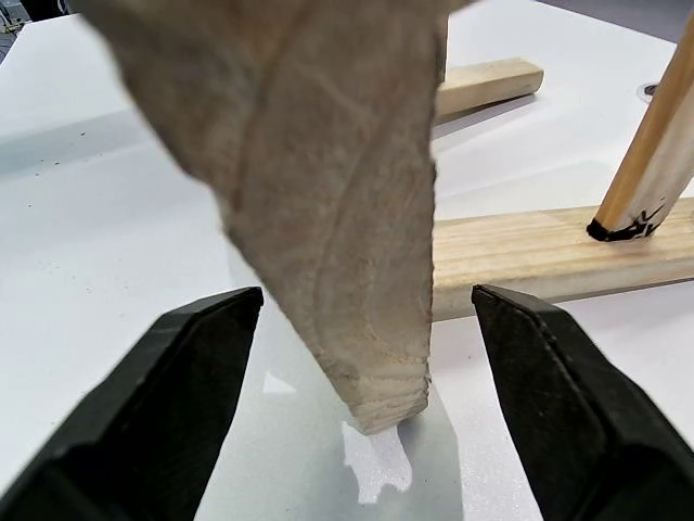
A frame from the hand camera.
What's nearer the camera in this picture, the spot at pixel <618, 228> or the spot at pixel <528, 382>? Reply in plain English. Closer: the spot at pixel <528, 382>
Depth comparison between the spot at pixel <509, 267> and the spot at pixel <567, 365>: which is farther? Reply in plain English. Farther: the spot at pixel <509, 267>
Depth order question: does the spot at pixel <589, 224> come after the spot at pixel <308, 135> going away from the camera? yes
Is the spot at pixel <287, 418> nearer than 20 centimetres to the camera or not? yes
